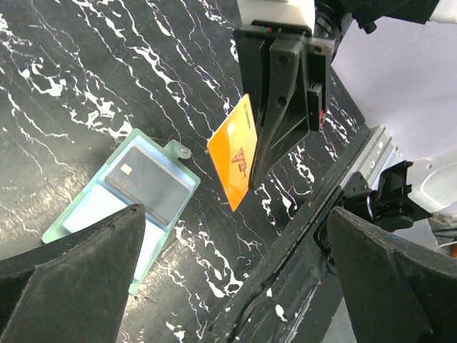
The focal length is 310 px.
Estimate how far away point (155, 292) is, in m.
0.332
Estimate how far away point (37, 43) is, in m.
0.331
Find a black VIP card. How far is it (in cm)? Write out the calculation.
Position in the image: (139, 178)
Edges: (119, 162), (180, 207)
Span in the image = sqrt((180 - 119)^2 + (207 - 162)^2) = 76 px
True span ≈ 8.5 cm
Distance from the camera = focal length * true span / span in the image = 310 * 8.5 / 76 = 34.7 cm
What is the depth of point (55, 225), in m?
0.287
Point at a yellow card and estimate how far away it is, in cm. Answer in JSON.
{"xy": [231, 143], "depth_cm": 22.2}
